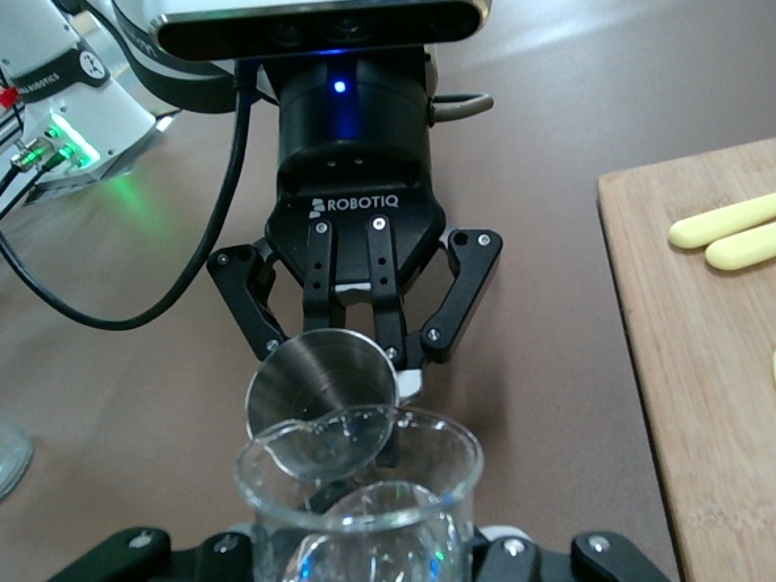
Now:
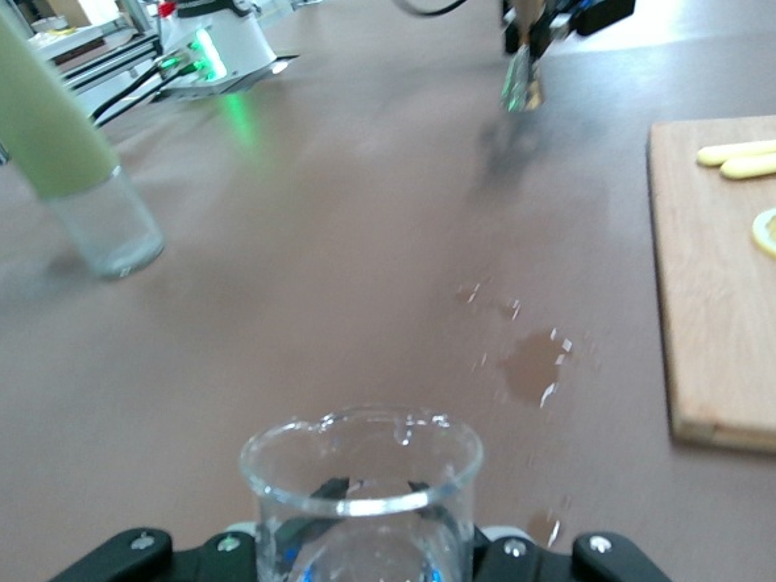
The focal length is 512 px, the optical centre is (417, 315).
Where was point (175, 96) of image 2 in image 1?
[53, 190]
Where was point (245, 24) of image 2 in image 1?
[106, 92]
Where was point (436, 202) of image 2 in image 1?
hidden
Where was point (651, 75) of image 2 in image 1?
[584, 84]
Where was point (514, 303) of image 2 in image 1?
hidden
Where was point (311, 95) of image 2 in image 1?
[198, 170]
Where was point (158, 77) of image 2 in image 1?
[24, 174]
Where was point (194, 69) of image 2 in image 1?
[62, 158]
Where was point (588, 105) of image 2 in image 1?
[516, 144]
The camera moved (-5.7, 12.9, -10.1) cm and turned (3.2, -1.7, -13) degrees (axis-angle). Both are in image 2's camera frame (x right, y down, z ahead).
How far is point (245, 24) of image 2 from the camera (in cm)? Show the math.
In image 1: (106, 92)
Lens distortion: small
Without the rotation = (106, 92) rotated by (-3.2, 1.7, 13) degrees = (186, 69)
Disparity in x = 186 - 245 = -59 px
Pixels from centre = 186 - 417 = -231 px
Depth = (focal length × move right - pixels from centre × move ahead) / disparity = (512 × (-5.7) - (-231) × (-10.1)) / (-59) = (-2918.4 - 2333.1) / (-59) = -5251.5 / (-59) = 89.0 cm
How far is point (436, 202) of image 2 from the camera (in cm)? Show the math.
In image 1: hidden, so can't triangulate
Depth by eye ≈ 46.2 cm
